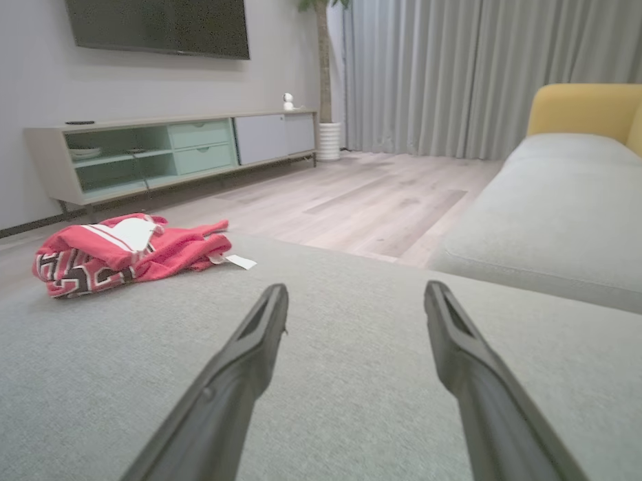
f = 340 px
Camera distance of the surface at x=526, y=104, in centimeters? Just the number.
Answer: 306.4
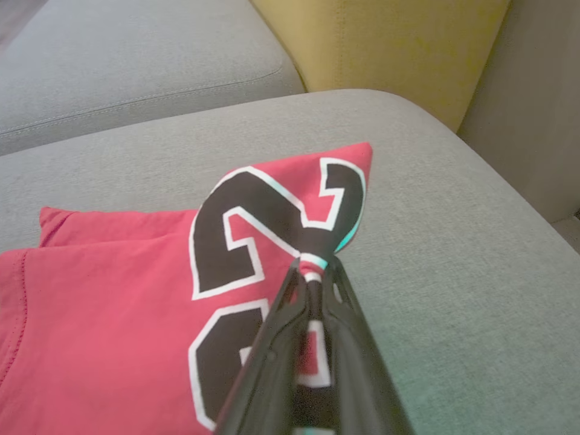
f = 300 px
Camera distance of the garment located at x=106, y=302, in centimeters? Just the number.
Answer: 15.9
